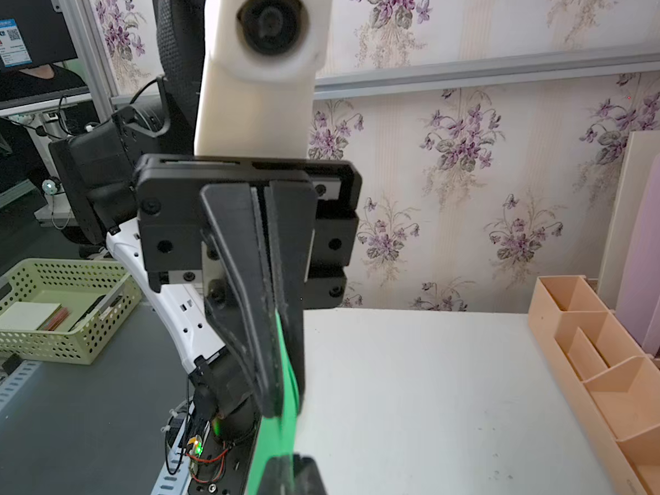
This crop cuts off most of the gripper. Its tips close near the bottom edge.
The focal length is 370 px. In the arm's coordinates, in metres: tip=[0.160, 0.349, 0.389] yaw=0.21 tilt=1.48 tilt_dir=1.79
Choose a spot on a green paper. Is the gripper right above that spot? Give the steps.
Green paper: pixel (277, 427)
Spot straight below the gripper: below the image
Offset right in the image ≈ -0.003 m
Offset up in the image ≈ 0.016 m
Image right, in the arm's axes = (cos(yaw), sin(yaw)) = (cos(0.21), sin(0.21)) = (0.978, 0.208)
Image up, in the arm's axes = (-sin(yaw), cos(yaw)) = (-0.208, 0.978)
Move = offset right × image right + offset up × image up = -0.003 × (0.978, 0.208) + 0.016 × (-0.208, 0.978) = (-0.006, 0.015) m
Goal = tip + move = (0.160, 0.349) + (-0.006, 0.015) = (0.154, 0.364) m
Distance to move = √((-0.006)² + 0.015²) = 0.016 m
Lined up (within 0.02 m)? 0.016 < 0.02, so yes
